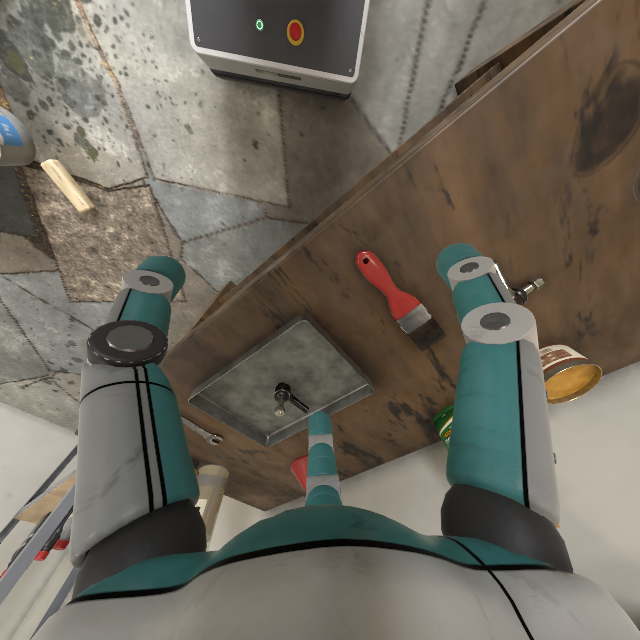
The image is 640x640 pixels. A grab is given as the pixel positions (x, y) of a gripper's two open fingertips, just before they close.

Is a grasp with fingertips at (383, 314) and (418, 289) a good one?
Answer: Yes

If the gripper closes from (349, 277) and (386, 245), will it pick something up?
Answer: No

